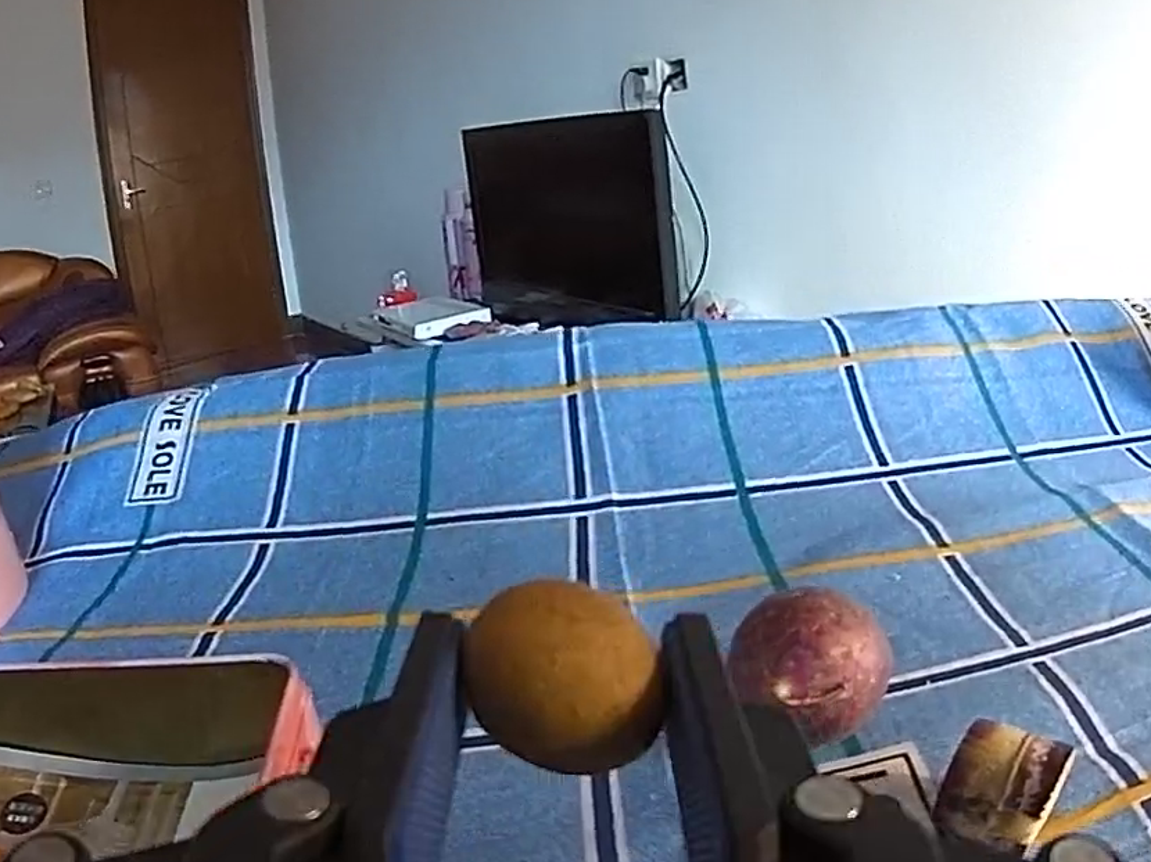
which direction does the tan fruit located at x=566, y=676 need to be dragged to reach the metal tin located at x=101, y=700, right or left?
left

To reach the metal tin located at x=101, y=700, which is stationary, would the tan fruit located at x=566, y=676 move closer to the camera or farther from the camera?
farther

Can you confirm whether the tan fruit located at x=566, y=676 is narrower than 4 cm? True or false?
true

